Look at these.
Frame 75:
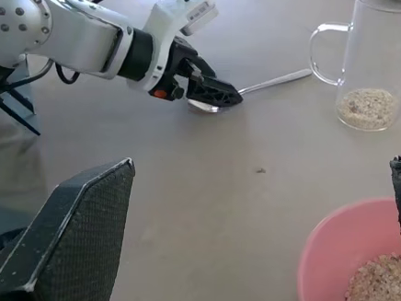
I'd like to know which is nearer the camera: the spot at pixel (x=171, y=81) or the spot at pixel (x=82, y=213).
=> the spot at pixel (x=82, y=213)
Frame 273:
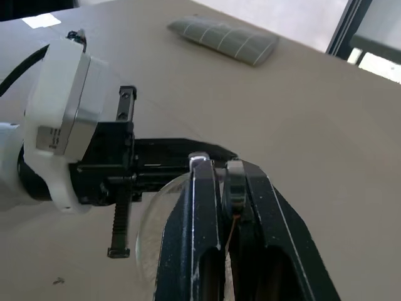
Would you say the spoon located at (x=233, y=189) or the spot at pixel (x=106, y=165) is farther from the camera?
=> the spot at pixel (x=106, y=165)
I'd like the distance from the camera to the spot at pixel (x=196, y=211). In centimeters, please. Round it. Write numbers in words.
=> six centimetres
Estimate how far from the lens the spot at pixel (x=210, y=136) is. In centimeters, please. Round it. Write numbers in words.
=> thirty-three centimetres
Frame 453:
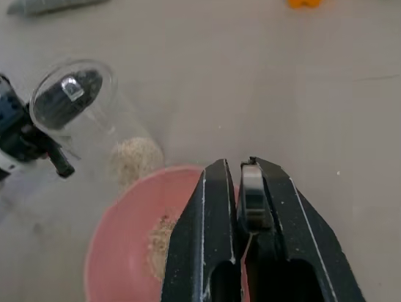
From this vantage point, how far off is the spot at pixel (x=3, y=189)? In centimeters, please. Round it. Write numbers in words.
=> thirty-five centimetres
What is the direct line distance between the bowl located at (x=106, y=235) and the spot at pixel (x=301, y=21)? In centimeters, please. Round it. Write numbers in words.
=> thirty-six centimetres
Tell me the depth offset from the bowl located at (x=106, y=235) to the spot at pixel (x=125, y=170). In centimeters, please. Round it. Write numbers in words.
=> eight centimetres
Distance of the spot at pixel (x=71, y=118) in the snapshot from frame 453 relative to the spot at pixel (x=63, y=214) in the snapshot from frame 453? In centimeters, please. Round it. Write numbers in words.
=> twelve centimetres
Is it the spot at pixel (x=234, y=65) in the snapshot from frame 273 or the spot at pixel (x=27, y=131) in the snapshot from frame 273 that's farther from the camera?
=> the spot at pixel (x=234, y=65) in the snapshot from frame 273
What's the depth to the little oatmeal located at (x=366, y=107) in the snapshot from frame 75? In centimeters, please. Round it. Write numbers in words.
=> thirty-five centimetres
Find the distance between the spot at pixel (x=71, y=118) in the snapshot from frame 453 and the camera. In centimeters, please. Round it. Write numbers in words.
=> twenty-four centimetres
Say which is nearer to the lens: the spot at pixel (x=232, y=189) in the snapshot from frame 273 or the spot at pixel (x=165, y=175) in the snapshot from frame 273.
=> the spot at pixel (x=232, y=189) in the snapshot from frame 273
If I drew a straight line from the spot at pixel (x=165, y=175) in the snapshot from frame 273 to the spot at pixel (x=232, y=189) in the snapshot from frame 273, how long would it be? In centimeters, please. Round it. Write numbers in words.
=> nine centimetres
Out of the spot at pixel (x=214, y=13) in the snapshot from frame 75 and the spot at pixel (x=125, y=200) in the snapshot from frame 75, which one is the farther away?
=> the spot at pixel (x=214, y=13) in the snapshot from frame 75
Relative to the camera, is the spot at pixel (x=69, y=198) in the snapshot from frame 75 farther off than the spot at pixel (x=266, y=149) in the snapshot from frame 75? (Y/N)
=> N
